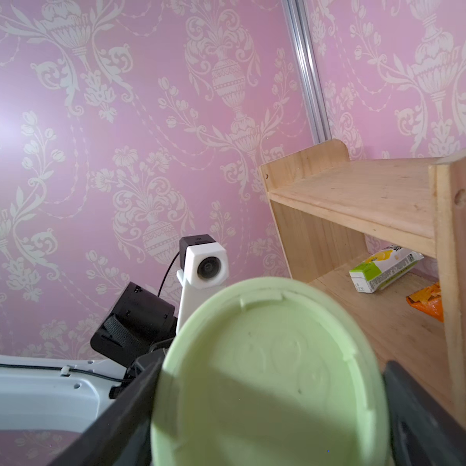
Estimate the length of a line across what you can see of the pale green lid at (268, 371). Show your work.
True size ≈ 7.4 cm
Endpoints: (161, 371), (378, 371)
Size in the image = 378 - 161 = 217 px
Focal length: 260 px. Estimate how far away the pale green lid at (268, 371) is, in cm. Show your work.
Depth = focal length · true size / size in the image = 260 · 7.4 / 217 = 8.9 cm
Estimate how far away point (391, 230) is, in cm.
22.0
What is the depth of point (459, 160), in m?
0.155
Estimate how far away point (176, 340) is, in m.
0.092
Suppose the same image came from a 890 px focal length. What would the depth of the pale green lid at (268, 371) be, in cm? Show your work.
Depth = focal length · true size / size in the image = 890 · 7.4 / 217 = 30.4 cm
